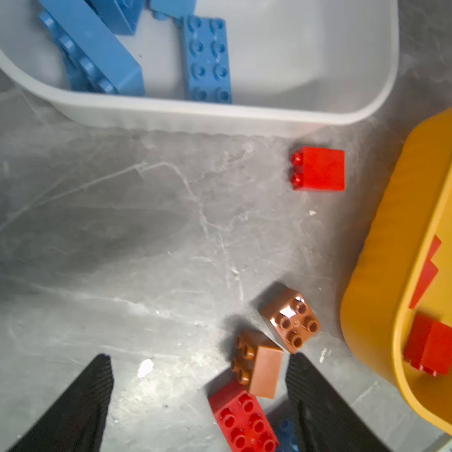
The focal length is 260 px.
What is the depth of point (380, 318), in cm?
17.7
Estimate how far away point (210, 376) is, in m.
0.201
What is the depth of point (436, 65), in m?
0.263
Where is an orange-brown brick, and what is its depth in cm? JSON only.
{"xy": [286, 313], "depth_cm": 19.6}
